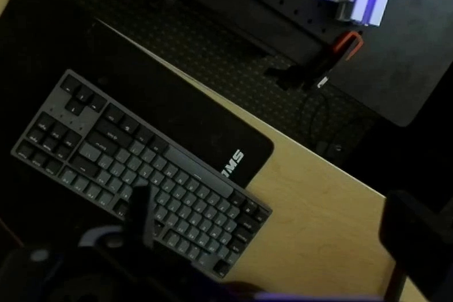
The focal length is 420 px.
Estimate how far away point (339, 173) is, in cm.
65.6
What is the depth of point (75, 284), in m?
0.110
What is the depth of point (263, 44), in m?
0.622
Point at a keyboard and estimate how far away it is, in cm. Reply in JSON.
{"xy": [91, 146], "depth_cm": 55.9}
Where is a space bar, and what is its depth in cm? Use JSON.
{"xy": [209, 179], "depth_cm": 59.7}
